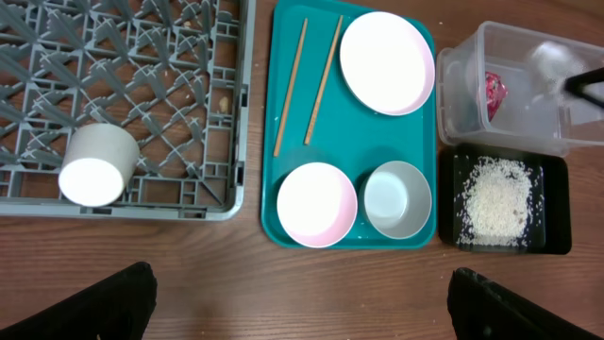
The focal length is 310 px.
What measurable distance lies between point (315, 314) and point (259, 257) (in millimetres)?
126

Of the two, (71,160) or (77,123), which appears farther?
(77,123)

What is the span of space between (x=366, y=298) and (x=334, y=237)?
135 millimetres

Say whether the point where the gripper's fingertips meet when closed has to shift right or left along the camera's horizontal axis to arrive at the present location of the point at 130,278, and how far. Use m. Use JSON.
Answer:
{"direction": "left", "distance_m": 0.046}

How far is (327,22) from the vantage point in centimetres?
52.4

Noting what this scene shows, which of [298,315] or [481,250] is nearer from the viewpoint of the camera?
[298,315]

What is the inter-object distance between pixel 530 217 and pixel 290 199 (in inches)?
19.73

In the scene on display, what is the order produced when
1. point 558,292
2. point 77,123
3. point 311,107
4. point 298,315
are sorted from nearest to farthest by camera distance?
point 77,123 → point 298,315 → point 311,107 → point 558,292

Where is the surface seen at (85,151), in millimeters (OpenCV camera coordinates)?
(-224, -20, 312)

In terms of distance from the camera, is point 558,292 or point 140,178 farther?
point 558,292

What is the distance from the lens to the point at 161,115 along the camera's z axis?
1.430 feet

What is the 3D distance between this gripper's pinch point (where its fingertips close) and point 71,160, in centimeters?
31.8

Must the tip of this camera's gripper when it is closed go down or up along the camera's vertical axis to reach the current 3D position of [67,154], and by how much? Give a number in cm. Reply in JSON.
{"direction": "up", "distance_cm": 5.1}

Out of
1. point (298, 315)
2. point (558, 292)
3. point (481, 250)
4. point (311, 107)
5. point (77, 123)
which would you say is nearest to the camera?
point (77, 123)

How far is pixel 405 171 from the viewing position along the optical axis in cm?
50.7

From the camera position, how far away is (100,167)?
31.0 centimetres

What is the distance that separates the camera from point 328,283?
48.0 centimetres

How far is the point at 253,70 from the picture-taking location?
0.482m

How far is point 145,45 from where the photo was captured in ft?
1.423

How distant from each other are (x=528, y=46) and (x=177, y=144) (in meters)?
0.637

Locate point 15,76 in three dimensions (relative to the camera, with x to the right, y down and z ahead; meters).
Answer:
(-0.358, -0.117, 0.378)

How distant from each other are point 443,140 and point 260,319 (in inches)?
17.20

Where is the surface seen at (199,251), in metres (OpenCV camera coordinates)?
(-0.147, 0.114, 0.433)

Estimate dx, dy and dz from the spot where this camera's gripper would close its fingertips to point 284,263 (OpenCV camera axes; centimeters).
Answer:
(-2.7, 10.5, 36.9)

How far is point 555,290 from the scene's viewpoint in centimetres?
60.4

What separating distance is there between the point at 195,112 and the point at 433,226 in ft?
1.409

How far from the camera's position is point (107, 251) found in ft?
1.318
